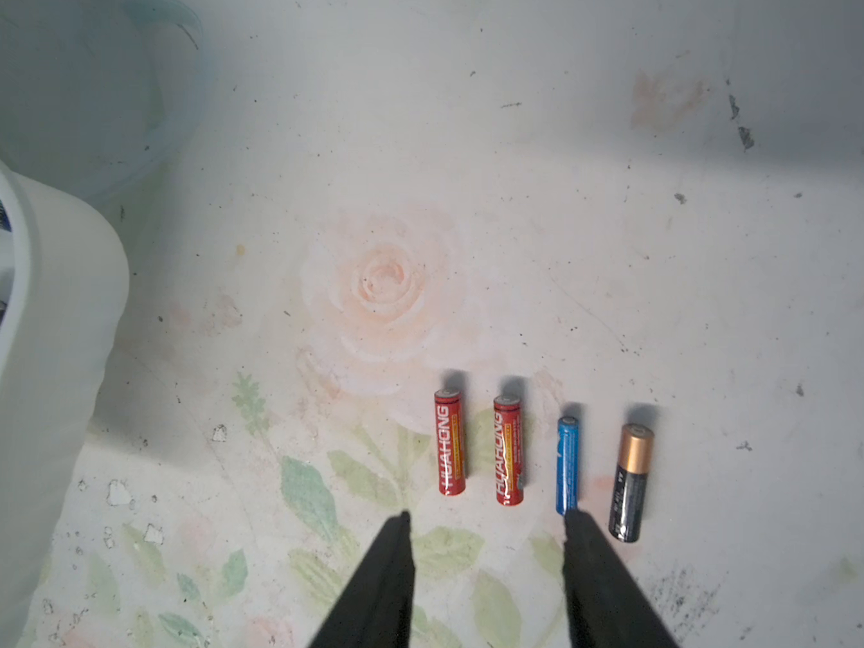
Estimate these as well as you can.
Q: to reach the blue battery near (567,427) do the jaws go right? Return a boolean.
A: True
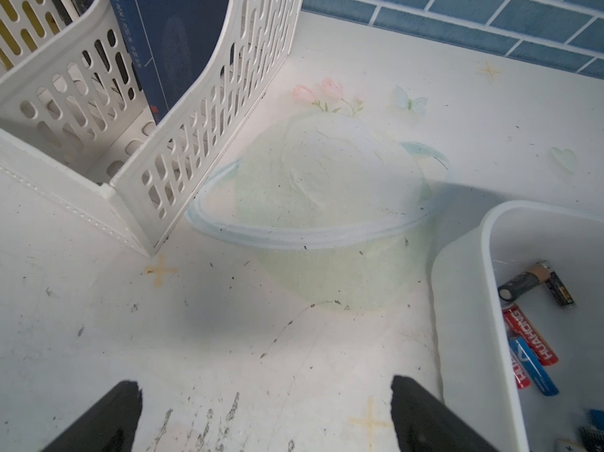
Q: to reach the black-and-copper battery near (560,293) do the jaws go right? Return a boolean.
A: True
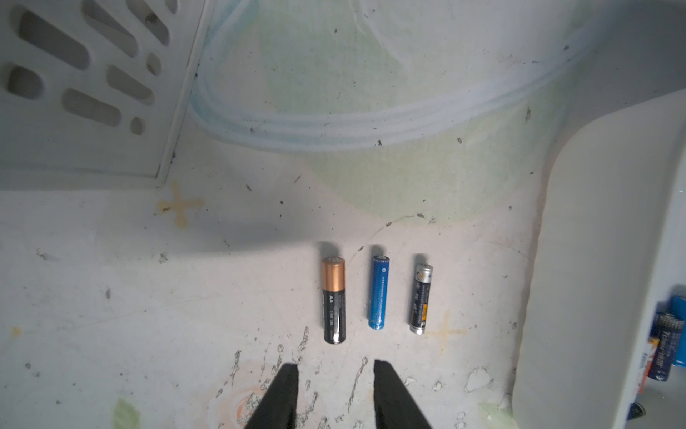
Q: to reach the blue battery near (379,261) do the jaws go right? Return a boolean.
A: True
